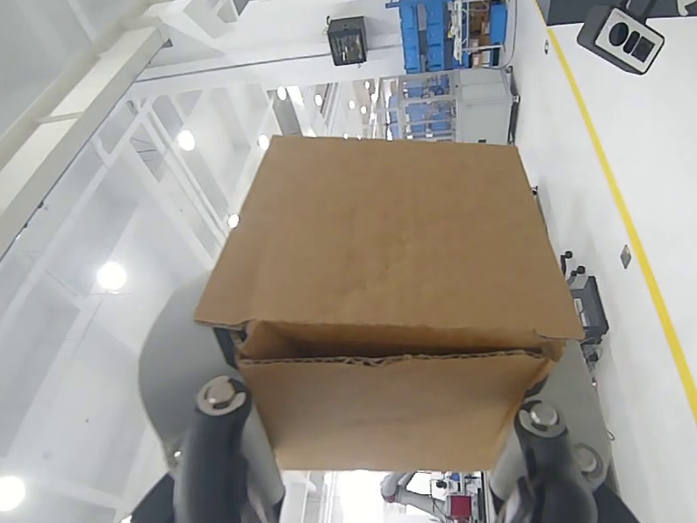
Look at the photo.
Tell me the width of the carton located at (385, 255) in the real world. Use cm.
8.8 cm

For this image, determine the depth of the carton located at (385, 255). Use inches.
4.2 in

